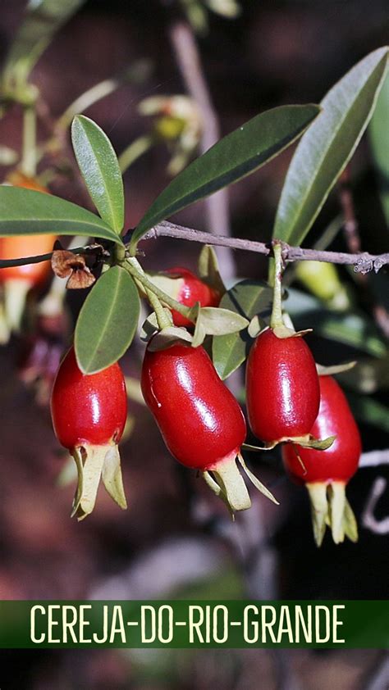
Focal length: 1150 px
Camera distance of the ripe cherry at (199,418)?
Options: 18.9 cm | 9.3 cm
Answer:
18.9 cm
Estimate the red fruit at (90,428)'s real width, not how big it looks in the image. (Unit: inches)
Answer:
0.5 in.
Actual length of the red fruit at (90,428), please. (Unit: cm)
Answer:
2.8 cm.
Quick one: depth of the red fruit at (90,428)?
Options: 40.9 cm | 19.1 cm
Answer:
19.1 cm
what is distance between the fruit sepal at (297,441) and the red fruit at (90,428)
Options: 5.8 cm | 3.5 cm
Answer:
3.5 cm
